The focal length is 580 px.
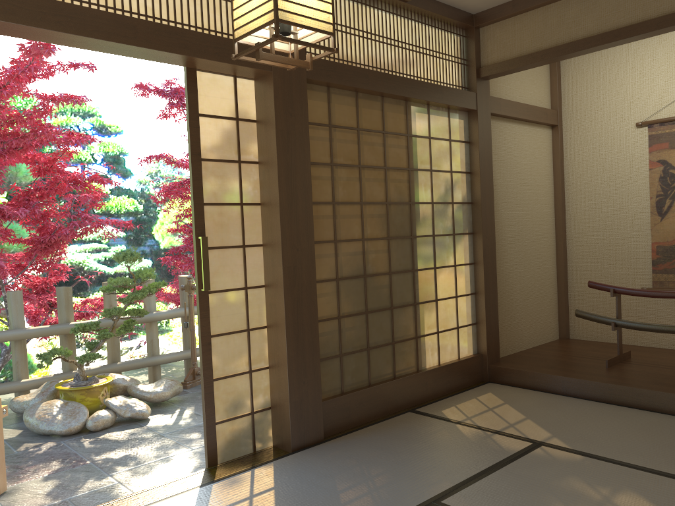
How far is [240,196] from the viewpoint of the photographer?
3.45 metres

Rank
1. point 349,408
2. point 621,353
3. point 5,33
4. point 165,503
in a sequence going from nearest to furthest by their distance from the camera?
point 5,33 → point 165,503 → point 349,408 → point 621,353

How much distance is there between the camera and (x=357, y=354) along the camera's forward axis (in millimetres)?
3942

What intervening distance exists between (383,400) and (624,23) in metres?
3.04

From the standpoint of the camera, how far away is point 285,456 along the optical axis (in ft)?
11.0

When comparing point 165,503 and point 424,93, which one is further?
point 424,93

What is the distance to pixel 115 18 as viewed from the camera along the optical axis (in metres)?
2.77

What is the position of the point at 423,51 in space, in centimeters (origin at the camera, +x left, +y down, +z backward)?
(-65, -153, -443)

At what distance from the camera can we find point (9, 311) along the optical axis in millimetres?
4972

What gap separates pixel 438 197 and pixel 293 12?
305 centimetres

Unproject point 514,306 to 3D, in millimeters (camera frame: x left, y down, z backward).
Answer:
(-1584, 475, -5233)

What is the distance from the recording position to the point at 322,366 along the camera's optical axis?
3728 millimetres

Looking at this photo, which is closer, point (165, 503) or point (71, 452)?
point (165, 503)

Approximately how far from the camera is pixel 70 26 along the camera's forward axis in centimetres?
263

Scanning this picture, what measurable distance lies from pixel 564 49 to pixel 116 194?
7.04 meters

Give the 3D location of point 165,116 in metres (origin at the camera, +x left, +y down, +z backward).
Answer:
(2.24, -1.78, -7.60)

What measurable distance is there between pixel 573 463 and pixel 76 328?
377cm

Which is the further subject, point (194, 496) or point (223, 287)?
point (223, 287)

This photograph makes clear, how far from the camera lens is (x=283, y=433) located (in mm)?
3493

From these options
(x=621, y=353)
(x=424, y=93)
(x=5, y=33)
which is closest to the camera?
(x=5, y=33)

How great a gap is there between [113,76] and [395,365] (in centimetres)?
715

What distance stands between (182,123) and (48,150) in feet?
6.78

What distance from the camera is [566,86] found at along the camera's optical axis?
565 centimetres
